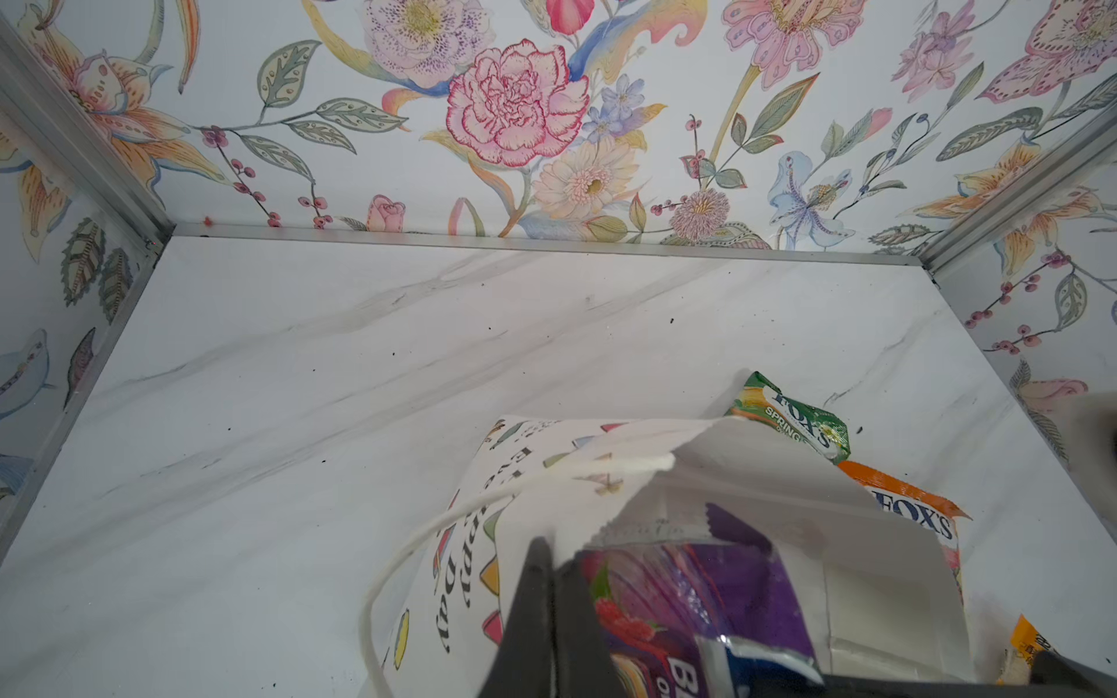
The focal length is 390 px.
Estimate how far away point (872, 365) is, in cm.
52.7
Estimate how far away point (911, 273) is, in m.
0.64
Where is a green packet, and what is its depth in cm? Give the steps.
Pixel: (762, 403)
Endpoints: (740, 392), (848, 441)
Apparent span = √((848 − 740)² + (441 − 392)²) = 119 px
True span ≈ 13.1 cm
Depth = focal length × true span / apparent span = 390 × 13.1 / 119 = 42.9 cm
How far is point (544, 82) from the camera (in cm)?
41.3
